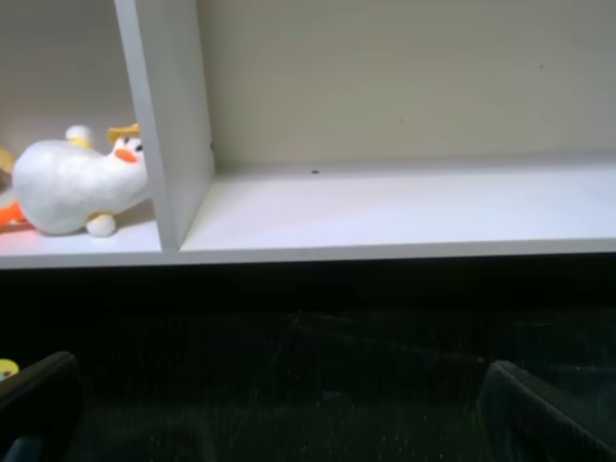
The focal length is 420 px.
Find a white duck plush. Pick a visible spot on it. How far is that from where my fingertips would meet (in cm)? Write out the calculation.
Where the fingertips would meet: pixel (282, 364), depth ≈ 9.9 cm
White duck plush: pixel (76, 185), depth ≈ 32.3 cm
Ahead = object depth − fingertip depth = 32.3 − 9.9 = 22.4 cm
Right of the fingertips ≈ -15.9 cm
Down from the fingertips ≈ -6.9 cm
Straight-line distance = √(ahead² + right² + down²) = √(22.4² + (-15.9)² + (-6.9)²) = 28.3 cm
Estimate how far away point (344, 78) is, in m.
0.417
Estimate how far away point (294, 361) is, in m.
0.341
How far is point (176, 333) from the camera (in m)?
0.381
